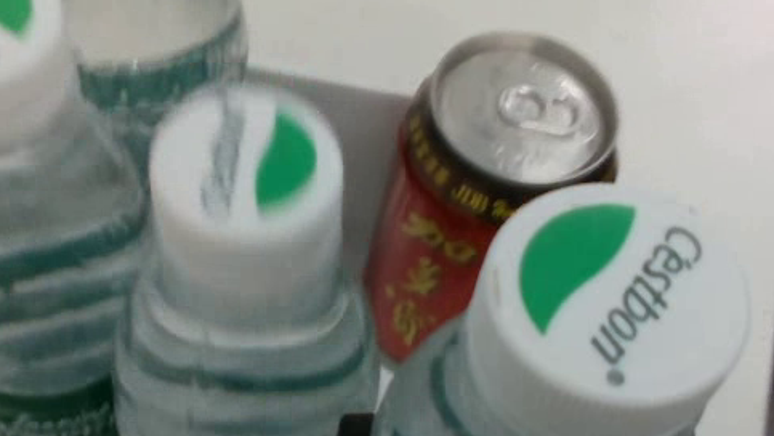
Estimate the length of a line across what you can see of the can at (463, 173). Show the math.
Physical size ≈ 9.0 cm
Edge pixels: (370, 256), (589, 63)
Apparent size = √((589 - 370)² + (256 - 63)²) = 292 px
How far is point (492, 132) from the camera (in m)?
0.265
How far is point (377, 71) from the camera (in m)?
0.426
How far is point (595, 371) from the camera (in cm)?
12.0
